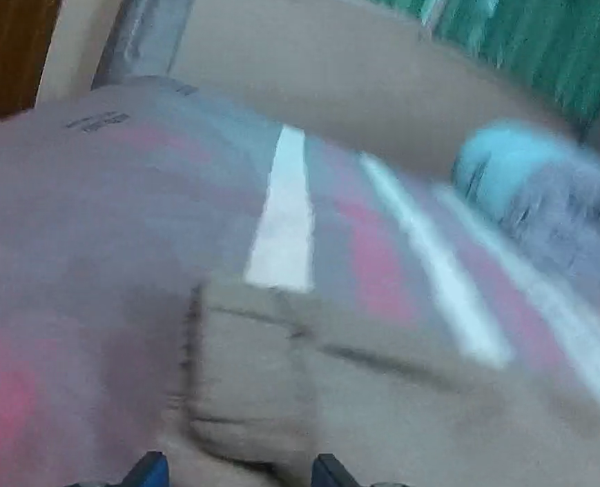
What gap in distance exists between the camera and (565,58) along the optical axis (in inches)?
112.33

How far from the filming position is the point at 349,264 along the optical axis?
0.529 m

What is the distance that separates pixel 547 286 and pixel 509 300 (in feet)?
0.841

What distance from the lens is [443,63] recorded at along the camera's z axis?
67.92 inches

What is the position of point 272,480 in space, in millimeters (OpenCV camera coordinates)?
(-11, 102, 206)

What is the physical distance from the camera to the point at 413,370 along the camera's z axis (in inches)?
13.13

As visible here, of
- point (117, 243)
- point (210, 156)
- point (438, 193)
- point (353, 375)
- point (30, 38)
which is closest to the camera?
point (353, 375)

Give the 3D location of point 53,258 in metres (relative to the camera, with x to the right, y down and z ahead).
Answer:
(-0.165, 0.005, 0.320)

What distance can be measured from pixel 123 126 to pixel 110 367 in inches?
21.13

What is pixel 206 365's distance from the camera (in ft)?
0.851

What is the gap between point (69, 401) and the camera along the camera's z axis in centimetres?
21.3

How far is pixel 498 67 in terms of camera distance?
1.755 meters

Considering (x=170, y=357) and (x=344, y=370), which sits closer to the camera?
(x=170, y=357)

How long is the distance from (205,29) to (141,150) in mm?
1181

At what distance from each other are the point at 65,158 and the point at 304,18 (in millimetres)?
1353

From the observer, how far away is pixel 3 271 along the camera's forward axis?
28.3 centimetres

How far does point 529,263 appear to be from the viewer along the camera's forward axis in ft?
3.115

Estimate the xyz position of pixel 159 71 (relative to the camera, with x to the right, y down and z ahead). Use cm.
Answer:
(-43.4, -57.1, 155.8)

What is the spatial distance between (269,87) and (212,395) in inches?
62.56

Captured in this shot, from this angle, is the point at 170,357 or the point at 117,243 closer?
the point at 170,357

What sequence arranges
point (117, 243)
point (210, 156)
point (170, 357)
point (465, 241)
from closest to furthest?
1. point (170, 357)
2. point (117, 243)
3. point (210, 156)
4. point (465, 241)

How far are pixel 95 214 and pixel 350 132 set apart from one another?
145.4 centimetres

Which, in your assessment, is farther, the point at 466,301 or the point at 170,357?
the point at 466,301
